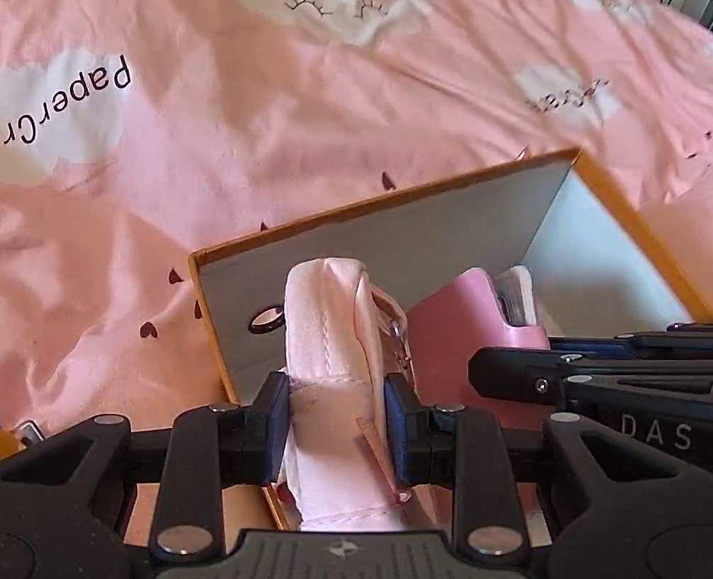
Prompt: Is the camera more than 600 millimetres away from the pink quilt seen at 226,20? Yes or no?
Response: no

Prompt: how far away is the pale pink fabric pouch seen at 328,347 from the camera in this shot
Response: 148 millimetres

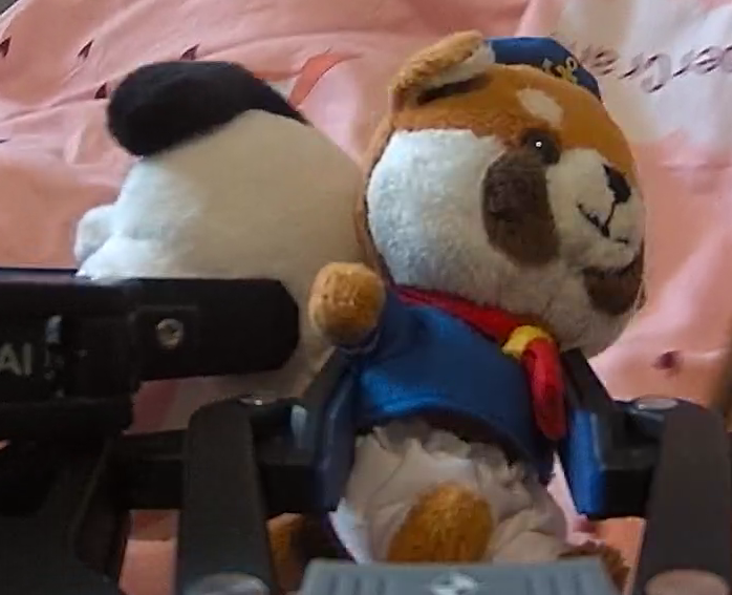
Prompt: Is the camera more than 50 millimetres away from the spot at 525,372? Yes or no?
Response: yes

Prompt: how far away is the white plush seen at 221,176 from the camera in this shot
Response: 156 millimetres

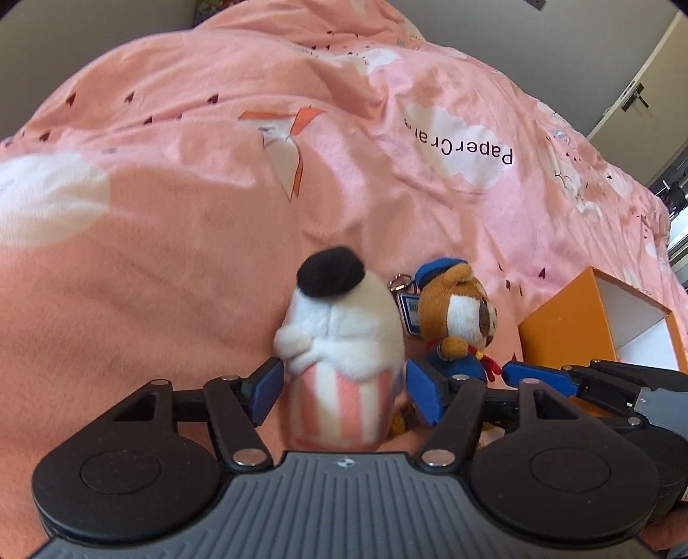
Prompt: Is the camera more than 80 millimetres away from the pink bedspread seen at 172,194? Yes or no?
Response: yes

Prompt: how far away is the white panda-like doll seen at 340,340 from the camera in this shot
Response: 136 millimetres

